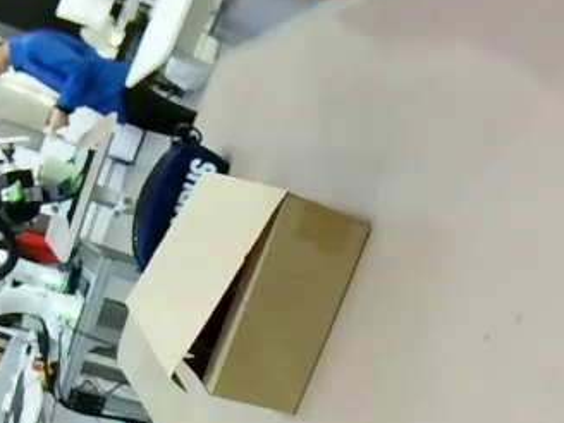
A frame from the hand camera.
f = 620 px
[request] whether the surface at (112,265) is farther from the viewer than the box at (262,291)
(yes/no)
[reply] yes
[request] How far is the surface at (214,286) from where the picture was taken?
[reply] 0.534 metres
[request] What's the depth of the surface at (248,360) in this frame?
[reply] 0.505 metres
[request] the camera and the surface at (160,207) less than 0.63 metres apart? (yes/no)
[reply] no
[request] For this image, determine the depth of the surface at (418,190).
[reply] 0.501 metres
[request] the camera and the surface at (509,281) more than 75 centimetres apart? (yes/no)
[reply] no
